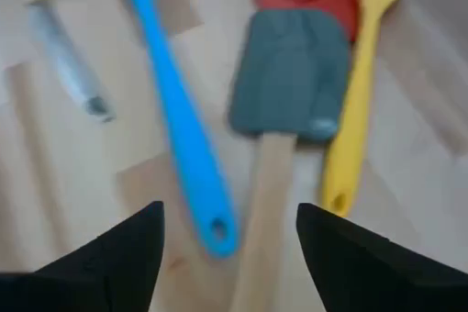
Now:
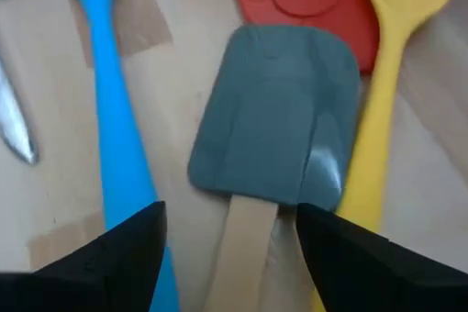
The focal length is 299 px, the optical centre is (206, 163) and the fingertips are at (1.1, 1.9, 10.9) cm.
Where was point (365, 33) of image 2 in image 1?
[349, 11]
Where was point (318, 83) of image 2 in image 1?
[318, 51]
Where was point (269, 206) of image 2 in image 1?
[290, 137]
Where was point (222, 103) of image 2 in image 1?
[248, 69]
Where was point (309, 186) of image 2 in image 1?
[316, 122]
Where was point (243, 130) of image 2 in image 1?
[265, 88]
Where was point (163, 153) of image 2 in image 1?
[206, 109]
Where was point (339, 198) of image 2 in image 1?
[335, 131]
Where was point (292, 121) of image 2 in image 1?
[299, 80]
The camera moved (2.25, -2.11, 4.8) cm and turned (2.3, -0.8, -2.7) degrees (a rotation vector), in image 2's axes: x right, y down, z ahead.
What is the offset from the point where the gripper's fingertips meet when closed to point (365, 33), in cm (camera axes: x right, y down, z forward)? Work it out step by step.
In image 1: (349, 11)
Lens distortion: small
Without the rotation = (349, 11) rotated by (-2.3, 0.8, 2.7) degrees = (358, 32)
Shift in x = 358 - 365 = -7 px, too small to triangulate
Estimated depth ≈ 13.5 cm
Right of the camera ≈ 7.3 cm
Down from the camera ≈ -6.0 cm
From the fingertips = (right, down, depth) - fingertips = (7.3, -6.0, 13.5) - (1.1, 1.9, 10.9) = (6.2, -7.9, 2.6) cm
If I closed now, would that point be between the fingertips? no
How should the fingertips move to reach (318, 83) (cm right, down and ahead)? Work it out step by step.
In image 1: (318, 51)
Lens distortion: small
Without the rotation = (318, 51) rotated by (-2.3, 0.8, 2.7) degrees = (326, 69)
Shift in y = 69 - 83 = -14 px
Pixels from centre = 69 - 163 = -94 px
Depth = (focal length · move down - pixels from centre · move ahead) / shift = (299 · (-2.11) - (-94) · 4.8) / (-14) = (-630.89 - (-451.2)) / (-14) = -179.69 / (-14) = 12.8 cm
Right of the camera = (x - centre x) · depth / focal length = (318 - 206) · 12.8 / 299 = 4.8 cm
Down from the camera = (y - centre y) · depth / focal length = (83 - 163) · 12.8 / 299 = -3.4 cm
From the fingertips = (right, down, depth) - fingertips = (4.8, -3.4, 12.8) - (1.1, 1.9, 10.9) = (3.7, -5.3, 1.9) cm
If I closed now, would that point be between the fingertips? no
